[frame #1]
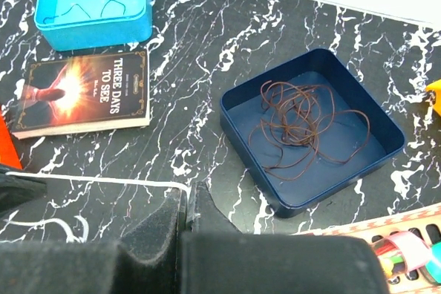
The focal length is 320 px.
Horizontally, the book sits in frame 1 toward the left.
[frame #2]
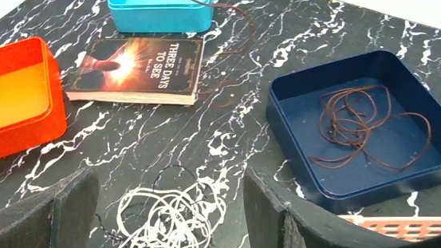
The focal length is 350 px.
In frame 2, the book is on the left.
